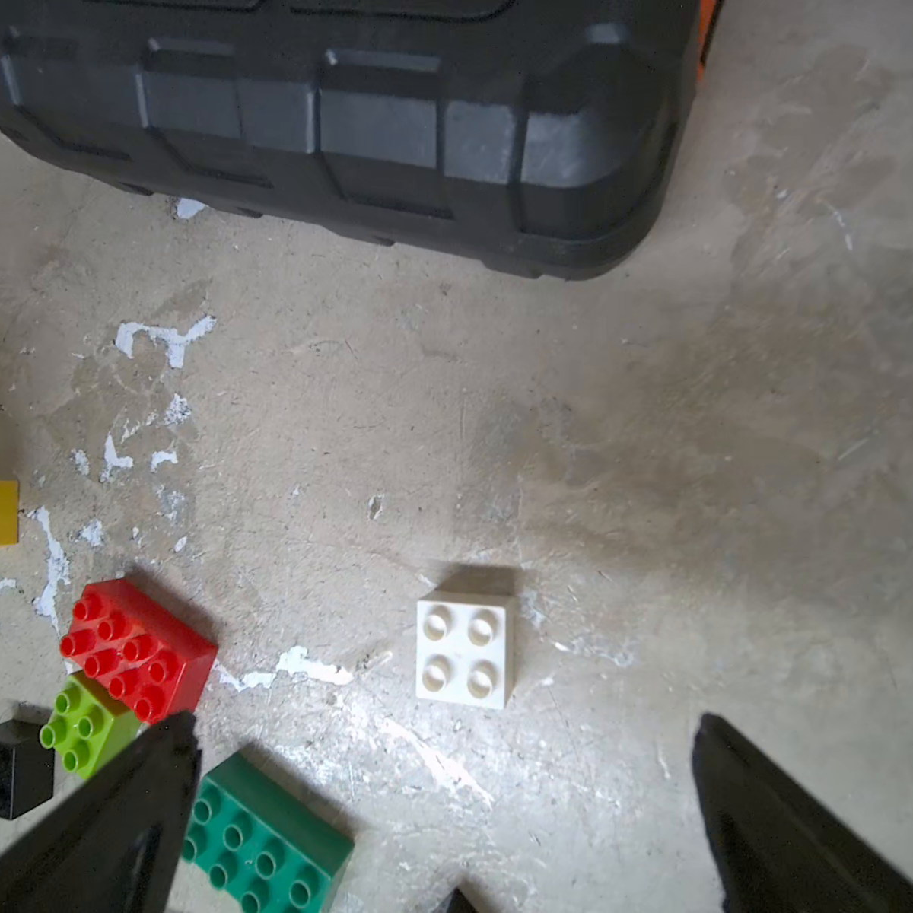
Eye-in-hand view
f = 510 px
Are my fingertips within 6 inches of the small black box near (8, 762)? True or false?
False

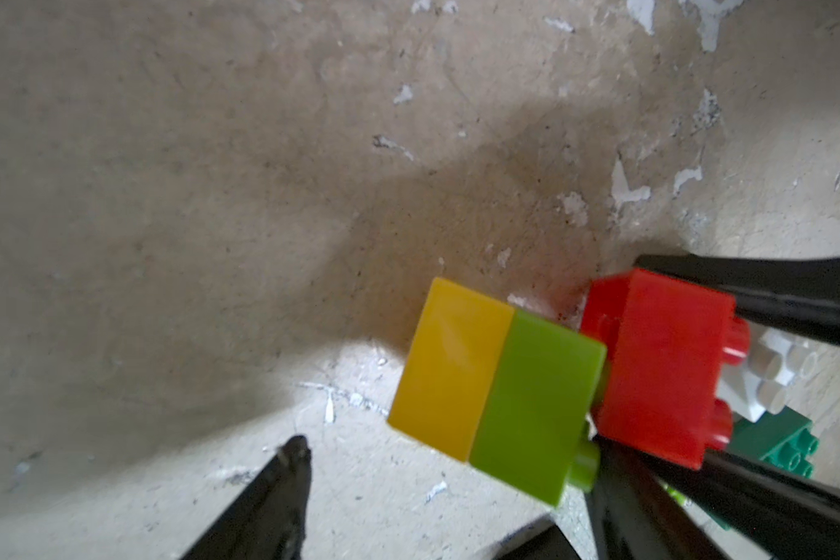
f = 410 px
Are my fingertips within 0.8 inches of the yellow brick near (463, 326)? True or false?
False

